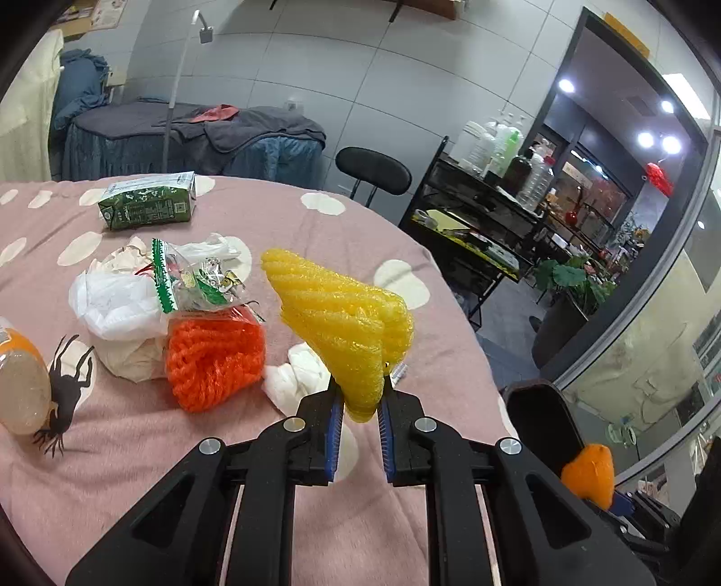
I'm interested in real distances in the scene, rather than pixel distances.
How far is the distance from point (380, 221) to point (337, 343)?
0.348 metres

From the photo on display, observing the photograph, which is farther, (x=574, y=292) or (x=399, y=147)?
(x=574, y=292)

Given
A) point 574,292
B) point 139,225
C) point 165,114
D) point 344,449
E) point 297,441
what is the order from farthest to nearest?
point 574,292, point 165,114, point 139,225, point 344,449, point 297,441

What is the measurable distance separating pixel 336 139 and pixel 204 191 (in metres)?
1.007

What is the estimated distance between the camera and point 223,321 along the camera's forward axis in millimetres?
162

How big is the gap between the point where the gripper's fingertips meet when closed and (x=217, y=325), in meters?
0.096

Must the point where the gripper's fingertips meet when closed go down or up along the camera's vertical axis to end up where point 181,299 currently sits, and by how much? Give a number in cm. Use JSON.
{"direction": "up", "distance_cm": 3.7}

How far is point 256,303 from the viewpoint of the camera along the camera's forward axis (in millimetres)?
233

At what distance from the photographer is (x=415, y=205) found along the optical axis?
0.638m

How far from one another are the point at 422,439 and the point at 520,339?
237.4 cm

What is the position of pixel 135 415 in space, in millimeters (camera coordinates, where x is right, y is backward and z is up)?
(-140, -118, -70)

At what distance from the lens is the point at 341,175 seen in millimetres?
1208

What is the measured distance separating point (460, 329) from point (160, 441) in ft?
0.952

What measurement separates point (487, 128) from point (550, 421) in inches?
31.70

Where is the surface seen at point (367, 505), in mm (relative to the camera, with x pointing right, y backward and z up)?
(4, -137, -125)

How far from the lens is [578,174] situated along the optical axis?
9.545 feet

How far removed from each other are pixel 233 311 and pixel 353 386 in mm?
119

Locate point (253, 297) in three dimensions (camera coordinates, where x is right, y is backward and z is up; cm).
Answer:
(-9.9, -24.0, 0.4)

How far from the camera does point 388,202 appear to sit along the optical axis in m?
1.169

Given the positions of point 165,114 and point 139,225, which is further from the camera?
point 165,114

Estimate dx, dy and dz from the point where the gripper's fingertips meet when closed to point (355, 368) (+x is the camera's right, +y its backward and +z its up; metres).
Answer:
(-0.002, 0.048, 0.015)

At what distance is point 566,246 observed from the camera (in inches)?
114.51

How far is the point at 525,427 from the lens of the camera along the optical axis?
1.345 feet

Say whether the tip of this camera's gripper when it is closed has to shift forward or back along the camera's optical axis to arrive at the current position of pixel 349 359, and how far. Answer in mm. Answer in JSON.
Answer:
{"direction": "back", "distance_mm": 49}

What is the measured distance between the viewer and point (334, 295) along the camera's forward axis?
82 mm

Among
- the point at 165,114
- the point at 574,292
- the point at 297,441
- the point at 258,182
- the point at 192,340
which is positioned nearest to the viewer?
the point at 297,441

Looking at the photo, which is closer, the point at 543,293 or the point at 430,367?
the point at 430,367
